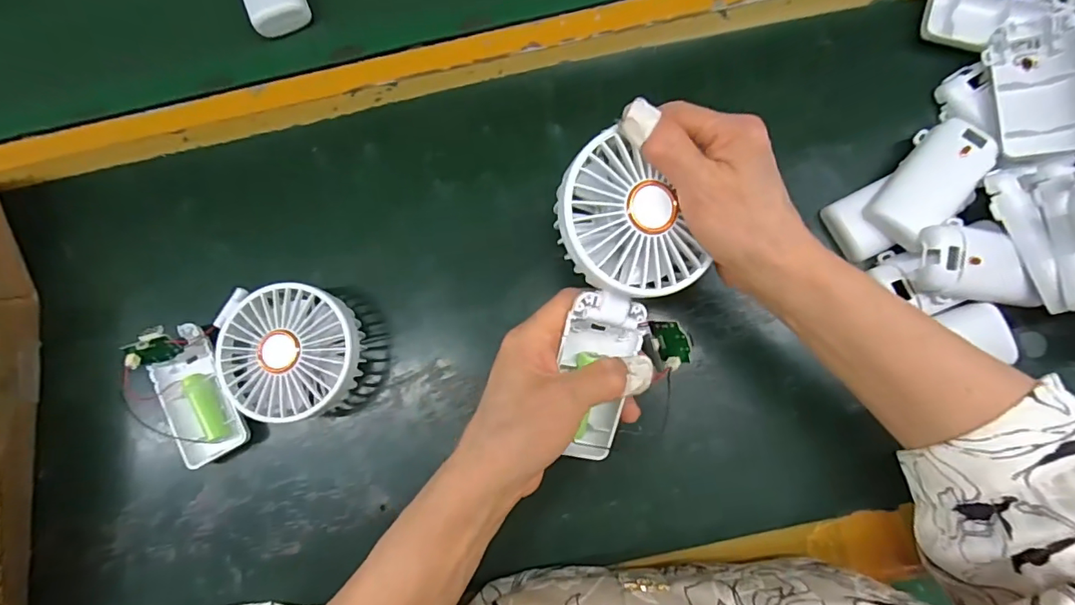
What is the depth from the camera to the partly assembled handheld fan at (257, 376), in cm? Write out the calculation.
Edge pixels: (131, 416), (356, 317)
Real size parallel to the image plane ≈ 16.4 cm
Size in the image = √((356 − 131)² + (416 − 317)²) = 246 px
Focal length ≈ 500 px
Depth = focal length × real size ÷ size in the image = 500 × 16.4 ÷ 246 = 33.3 cm
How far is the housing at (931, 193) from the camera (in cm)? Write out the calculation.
Edge pixels: (980, 130), (888, 238)
Real size parallel to the image plane ≈ 9.3 cm
Size in the image = √((980 − 888)² + (238 − 130)²) = 142 px
Depth = focal length × real size ÷ size in the image = 500 × 9.3 ÷ 142 = 32.7 cm
